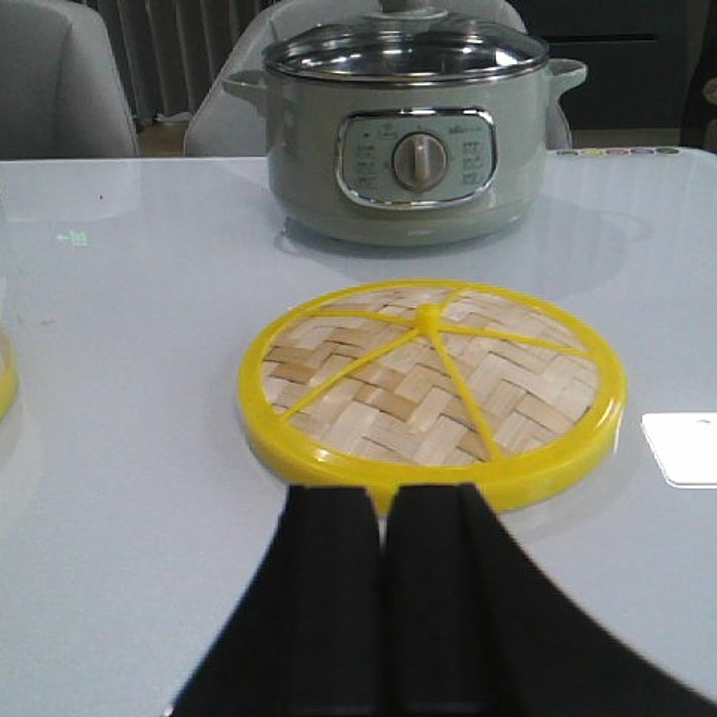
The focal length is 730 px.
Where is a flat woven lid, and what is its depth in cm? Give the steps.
Position in the image: (432, 386)
Edge pixels: (238, 395), (626, 395)
Apparent size = 626 - 238 = 388 px
Physical size ~ 21.3 cm
Depth = focal length * physical size / apparent size = 730 * 21.3 / 388 = 40.1 cm
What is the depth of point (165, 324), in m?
0.520
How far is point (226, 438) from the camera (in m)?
0.407
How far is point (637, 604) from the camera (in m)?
0.306
